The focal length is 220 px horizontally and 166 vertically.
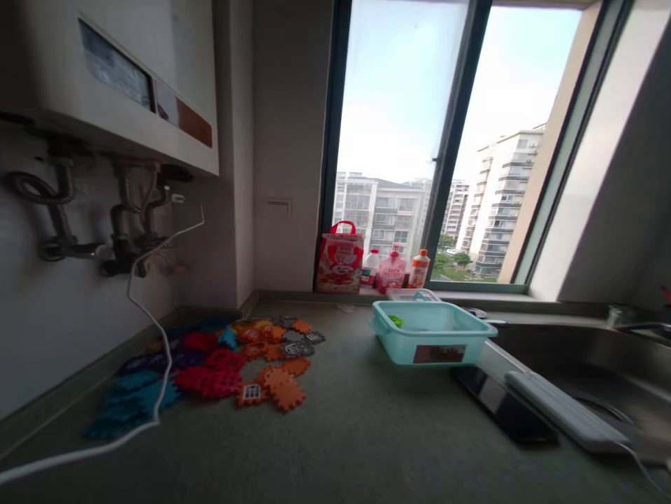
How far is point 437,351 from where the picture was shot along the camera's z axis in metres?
0.508

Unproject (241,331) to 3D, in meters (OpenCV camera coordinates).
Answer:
(-0.249, 0.278, 0.559)

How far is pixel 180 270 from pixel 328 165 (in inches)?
26.67

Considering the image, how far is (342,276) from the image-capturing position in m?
0.793

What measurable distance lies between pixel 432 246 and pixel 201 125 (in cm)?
88.7

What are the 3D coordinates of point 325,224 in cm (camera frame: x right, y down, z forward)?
(-4.5, -15.1, 88.7)

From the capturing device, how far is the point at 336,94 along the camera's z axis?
721 millimetres

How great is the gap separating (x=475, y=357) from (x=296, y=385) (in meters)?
0.416

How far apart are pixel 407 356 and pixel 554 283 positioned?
0.825 metres

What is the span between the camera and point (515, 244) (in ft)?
3.580

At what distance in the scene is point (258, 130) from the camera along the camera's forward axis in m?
0.640

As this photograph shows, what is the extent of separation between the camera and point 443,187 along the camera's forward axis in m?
0.846

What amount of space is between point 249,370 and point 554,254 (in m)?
1.189

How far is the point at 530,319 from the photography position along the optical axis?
82.4 cm

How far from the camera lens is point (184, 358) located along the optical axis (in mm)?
448

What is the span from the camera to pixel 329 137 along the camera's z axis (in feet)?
2.455

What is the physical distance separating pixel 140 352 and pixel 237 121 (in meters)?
0.773

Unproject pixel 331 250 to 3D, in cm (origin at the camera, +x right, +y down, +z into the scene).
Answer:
(-1.5, -0.7, 72.6)

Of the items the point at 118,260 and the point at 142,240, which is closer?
the point at 118,260
